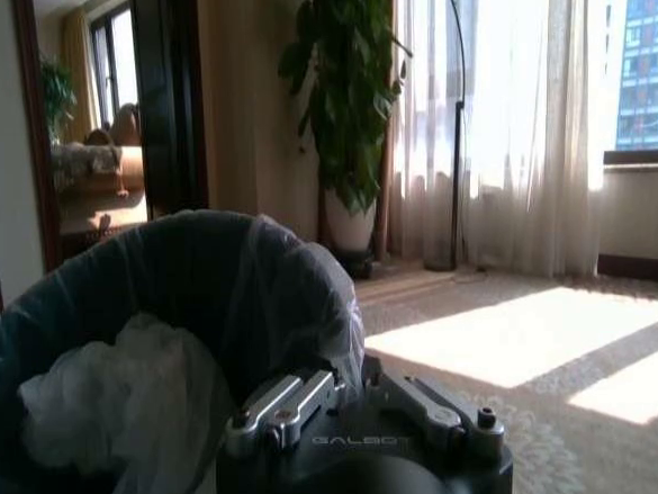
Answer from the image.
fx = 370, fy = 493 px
How far is point <412, 254> from where the picture was taken in feet?
9.1 feet
How far is point <537, 302> located from point <643, 215> in feet?
2.7 feet
In this picture, how far from the camera is point <643, 215> in feet?
6.6 feet
Looking at this photo, is point <116, 470> farther from the camera than point <173, 78>?
nope
What's the length of the vector from point <162, 342> to point <16, 30> in feet?
6.5 feet
Would point <16, 30> be more than 10 feet from the camera in this shot?
nope
